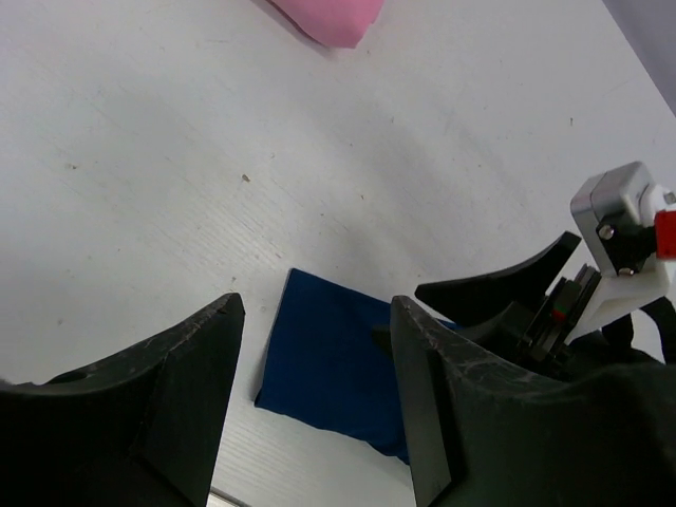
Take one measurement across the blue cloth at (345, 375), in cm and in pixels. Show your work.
Actual size ≈ 11.8 cm
Endpoints: (326, 429), (374, 299)
Size in pixels = √((374 - 326)² + (429 - 299)²) = 139 px
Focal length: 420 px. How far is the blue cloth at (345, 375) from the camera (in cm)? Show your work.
Distance = focal length · actual size / size in pixels = 420 · 11.8 / 139 = 35.7 cm
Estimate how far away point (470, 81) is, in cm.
43.0
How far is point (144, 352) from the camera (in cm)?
9.1
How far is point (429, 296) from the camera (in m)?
0.319
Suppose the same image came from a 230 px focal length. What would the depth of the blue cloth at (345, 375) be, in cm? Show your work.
Distance = focal length · actual size / size in pixels = 230 · 11.8 / 139 = 19.5 cm
